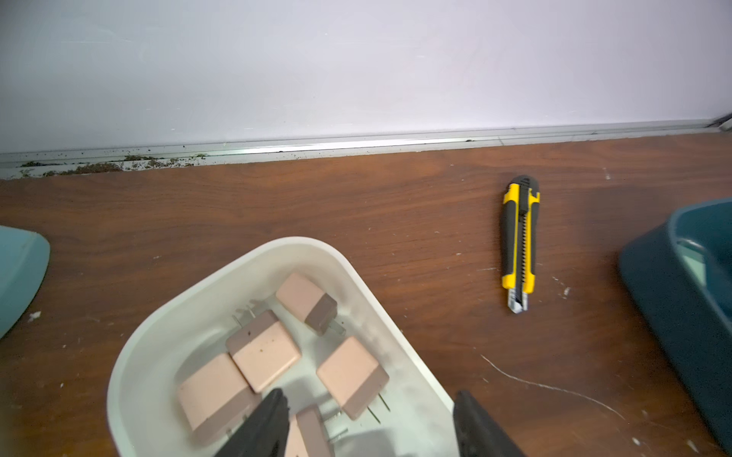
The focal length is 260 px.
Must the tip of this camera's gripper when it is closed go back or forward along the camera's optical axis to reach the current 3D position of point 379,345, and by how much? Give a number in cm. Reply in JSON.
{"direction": "forward", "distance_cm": 10.6}

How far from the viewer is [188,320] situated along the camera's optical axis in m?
0.186

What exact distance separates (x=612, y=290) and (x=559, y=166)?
166 mm

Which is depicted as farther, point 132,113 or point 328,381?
point 132,113

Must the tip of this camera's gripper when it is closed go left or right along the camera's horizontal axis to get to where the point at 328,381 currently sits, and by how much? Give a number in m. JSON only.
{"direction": "left", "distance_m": 0.029}

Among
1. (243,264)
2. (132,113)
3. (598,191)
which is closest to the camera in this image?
(243,264)

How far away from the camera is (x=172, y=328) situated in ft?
0.589

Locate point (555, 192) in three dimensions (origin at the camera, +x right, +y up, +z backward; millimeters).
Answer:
(250, 69, -338)

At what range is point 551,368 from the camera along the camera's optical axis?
247mm

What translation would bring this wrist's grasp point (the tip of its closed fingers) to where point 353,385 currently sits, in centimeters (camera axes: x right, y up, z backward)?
(-1.0, -4.7, -10.0)

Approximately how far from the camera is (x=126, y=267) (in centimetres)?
23.6

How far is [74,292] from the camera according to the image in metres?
0.222

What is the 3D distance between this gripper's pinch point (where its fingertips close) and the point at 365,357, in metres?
0.112

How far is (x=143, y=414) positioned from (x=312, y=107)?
294 millimetres

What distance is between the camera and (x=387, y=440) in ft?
0.675

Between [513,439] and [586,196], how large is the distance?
0.303 meters

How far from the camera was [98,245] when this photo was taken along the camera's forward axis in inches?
9.47

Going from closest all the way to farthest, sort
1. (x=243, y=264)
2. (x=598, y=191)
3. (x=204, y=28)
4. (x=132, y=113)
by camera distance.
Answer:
(x=243, y=264)
(x=204, y=28)
(x=132, y=113)
(x=598, y=191)

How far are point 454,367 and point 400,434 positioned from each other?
71 millimetres

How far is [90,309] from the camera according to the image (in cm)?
21.8

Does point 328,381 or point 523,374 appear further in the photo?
point 523,374

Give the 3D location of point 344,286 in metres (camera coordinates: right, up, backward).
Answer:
(-0.017, -0.028, -0.203)

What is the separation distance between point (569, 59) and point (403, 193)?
0.242 m

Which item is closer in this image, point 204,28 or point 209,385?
point 209,385

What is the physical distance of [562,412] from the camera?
23.3 cm

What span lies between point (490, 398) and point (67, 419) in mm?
335

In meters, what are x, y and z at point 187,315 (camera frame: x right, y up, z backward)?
(-0.127, -0.044, -0.183)
